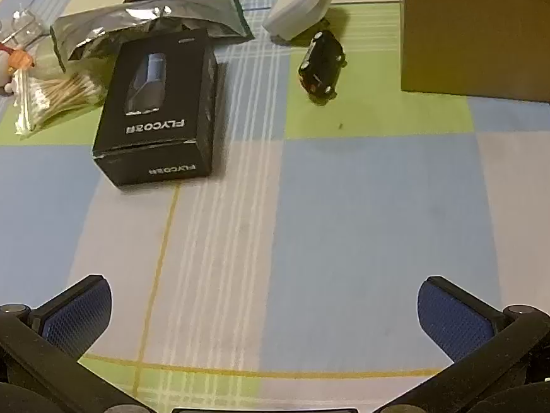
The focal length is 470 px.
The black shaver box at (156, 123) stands 0.044 m high.
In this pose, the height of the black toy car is 0.026 m.
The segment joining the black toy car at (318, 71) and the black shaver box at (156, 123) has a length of 0.132 m.
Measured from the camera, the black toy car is 0.364 m away.
